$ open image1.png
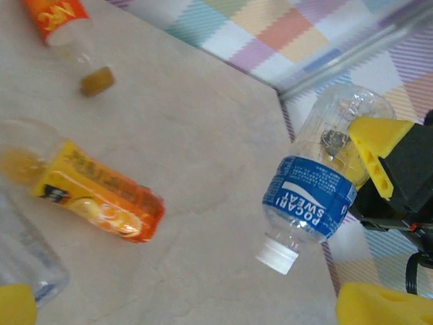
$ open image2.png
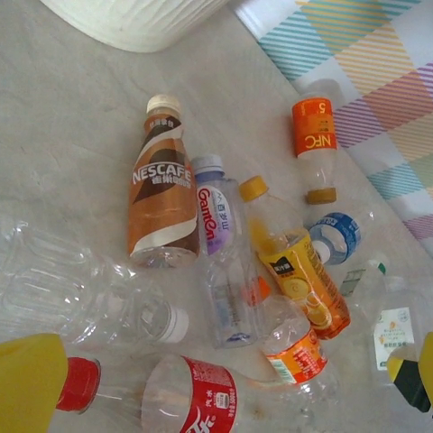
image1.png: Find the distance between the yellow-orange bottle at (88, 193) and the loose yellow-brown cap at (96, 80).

Around 15.1 centimetres, point to point.

